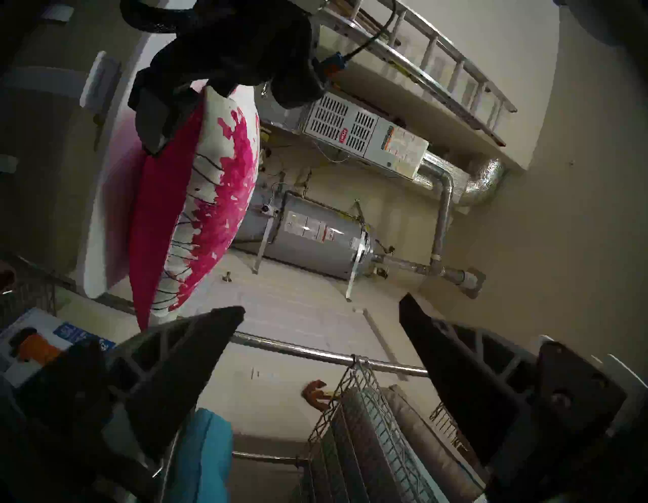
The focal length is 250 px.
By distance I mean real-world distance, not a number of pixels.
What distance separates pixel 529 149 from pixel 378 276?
2019 mm

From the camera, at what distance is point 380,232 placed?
2.83 m

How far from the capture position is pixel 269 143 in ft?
7.29

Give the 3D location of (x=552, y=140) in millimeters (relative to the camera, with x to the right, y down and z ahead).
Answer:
(2214, -991, 1904)

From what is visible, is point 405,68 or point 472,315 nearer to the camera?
point 405,68

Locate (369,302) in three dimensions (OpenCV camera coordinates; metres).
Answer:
(0.454, 0.530, 2.262)

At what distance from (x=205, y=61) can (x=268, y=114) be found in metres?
1.95

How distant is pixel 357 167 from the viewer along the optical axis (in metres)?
2.50

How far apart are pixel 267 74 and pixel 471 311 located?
2.75 meters

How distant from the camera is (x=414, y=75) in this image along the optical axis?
1605mm

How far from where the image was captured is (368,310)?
6.863ft

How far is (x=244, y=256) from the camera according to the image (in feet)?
7.13

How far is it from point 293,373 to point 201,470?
89.9 cm

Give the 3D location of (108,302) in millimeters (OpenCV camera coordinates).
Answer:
(-423, 115, 428)

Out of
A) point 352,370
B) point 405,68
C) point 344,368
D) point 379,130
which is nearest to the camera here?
point 352,370

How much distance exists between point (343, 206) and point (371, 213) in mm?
337

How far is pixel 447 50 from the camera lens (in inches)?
62.94

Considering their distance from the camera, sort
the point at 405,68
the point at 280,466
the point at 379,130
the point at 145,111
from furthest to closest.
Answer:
the point at 379,130
the point at 405,68
the point at 280,466
the point at 145,111

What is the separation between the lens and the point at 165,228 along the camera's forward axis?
0.33 metres

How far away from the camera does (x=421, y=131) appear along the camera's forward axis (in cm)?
248.0

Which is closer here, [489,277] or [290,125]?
[290,125]

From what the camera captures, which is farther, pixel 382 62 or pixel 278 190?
pixel 278 190

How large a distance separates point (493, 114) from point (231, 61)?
2585mm
